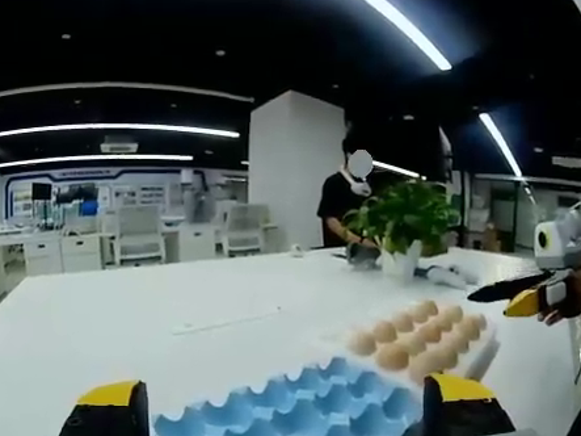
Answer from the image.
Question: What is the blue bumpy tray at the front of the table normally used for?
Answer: Holding eggs

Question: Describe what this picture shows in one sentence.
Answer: A white table in an office-like room holds a blue tray, a group of brown eggs and a potted green plant, with a person in a dark shirt standing behind it and black and yellow gripper parts at the edges.

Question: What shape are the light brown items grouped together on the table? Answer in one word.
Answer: Oval

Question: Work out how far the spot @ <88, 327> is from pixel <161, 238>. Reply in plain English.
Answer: A straight line from the spot @ <88, 327> to pixel <161, 238> would be 2.17 meters long.

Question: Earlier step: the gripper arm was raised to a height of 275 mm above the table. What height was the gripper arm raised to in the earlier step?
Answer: The gripper arm was raised to 275 mm above the table.

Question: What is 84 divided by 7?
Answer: 12

